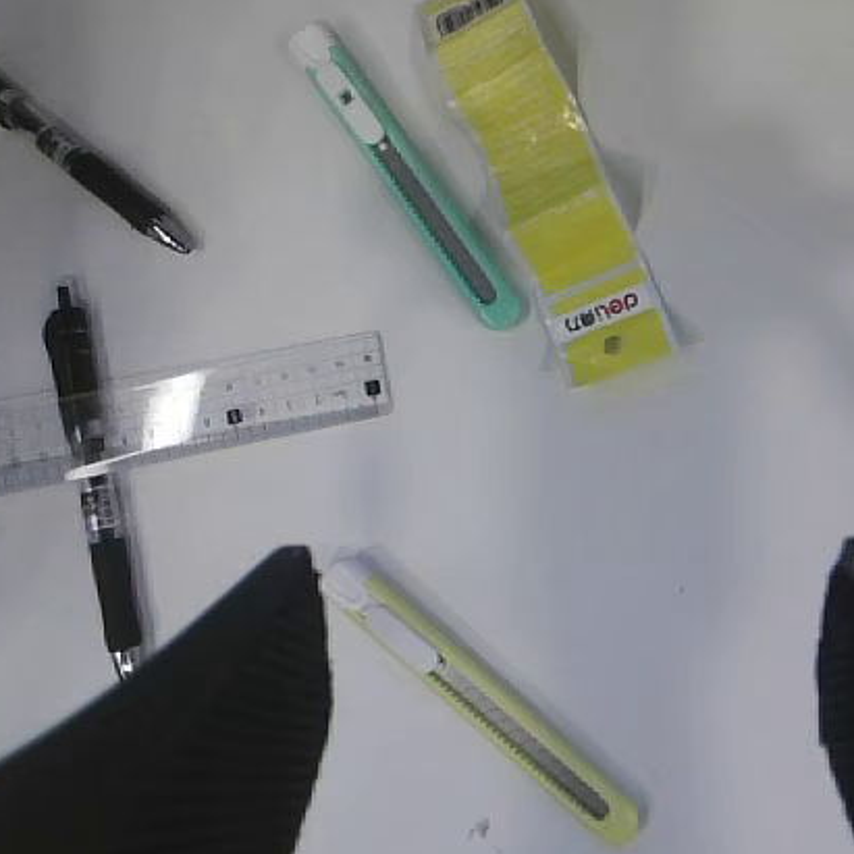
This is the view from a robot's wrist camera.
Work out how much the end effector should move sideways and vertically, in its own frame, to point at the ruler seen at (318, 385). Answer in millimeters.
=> Aligning the claw with the ruler seen at (318, 385) in the gripper's own frame takes 82 mm to the left and 83 mm down.
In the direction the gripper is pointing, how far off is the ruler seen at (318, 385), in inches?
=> The axial distance from the jaws to the ruler seen at (318, 385) is 8.8 in.
